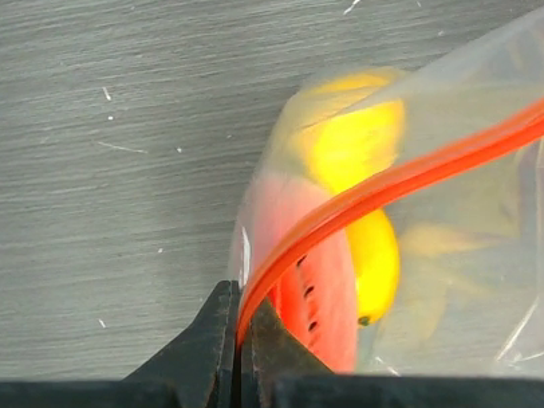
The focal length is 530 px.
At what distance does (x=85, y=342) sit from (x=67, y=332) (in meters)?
0.01

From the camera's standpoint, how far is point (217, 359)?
0.09 meters

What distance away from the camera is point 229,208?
1.226 feet

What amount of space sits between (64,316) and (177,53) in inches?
8.19

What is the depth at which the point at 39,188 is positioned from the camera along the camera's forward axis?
379 mm

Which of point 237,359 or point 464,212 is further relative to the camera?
point 464,212

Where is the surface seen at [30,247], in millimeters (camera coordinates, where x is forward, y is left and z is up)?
(378, 180, -32)

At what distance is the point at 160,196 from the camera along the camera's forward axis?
375 millimetres

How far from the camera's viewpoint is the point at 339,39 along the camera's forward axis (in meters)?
0.37

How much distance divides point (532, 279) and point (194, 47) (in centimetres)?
28.5

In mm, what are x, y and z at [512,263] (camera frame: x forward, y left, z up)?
(368, -165, -41)

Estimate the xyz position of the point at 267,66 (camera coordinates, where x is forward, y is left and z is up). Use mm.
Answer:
(374, 4, 96)

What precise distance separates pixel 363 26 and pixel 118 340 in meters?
0.28

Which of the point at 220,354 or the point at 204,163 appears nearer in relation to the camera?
the point at 220,354

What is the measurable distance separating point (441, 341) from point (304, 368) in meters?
0.31

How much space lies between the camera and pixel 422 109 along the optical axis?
369mm

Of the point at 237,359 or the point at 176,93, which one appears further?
the point at 176,93

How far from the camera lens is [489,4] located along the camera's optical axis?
368 mm

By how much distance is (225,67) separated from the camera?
37.5cm

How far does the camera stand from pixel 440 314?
1.208 ft

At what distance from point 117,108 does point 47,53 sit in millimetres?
66
